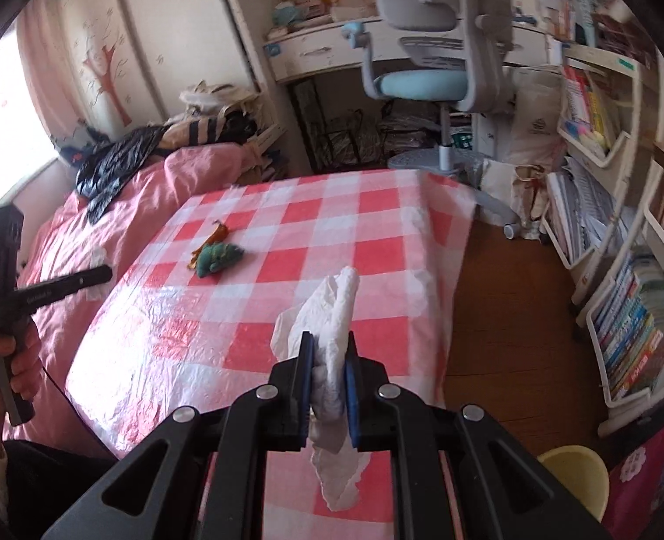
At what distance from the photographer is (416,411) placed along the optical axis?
66 millimetres

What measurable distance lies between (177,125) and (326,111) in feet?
3.485

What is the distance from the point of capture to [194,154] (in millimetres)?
646

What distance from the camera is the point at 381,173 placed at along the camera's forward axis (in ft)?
1.349

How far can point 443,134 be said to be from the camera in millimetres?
753

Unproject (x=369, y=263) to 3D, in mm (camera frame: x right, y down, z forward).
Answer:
(39, -6, 282)

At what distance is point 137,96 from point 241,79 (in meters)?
0.679

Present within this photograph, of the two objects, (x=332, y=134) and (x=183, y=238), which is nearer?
(x=183, y=238)

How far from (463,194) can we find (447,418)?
394 millimetres

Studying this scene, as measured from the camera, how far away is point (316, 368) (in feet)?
0.333

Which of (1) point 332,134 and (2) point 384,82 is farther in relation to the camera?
(1) point 332,134

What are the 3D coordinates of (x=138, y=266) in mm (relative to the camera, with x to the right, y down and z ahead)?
(-355, -8, 404)

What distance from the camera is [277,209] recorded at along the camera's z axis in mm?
411

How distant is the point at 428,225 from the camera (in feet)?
1.007

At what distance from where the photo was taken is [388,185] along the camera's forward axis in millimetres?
379

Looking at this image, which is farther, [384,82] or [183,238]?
[384,82]

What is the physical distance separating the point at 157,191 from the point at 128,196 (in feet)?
0.481

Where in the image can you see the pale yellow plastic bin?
(576, 476)
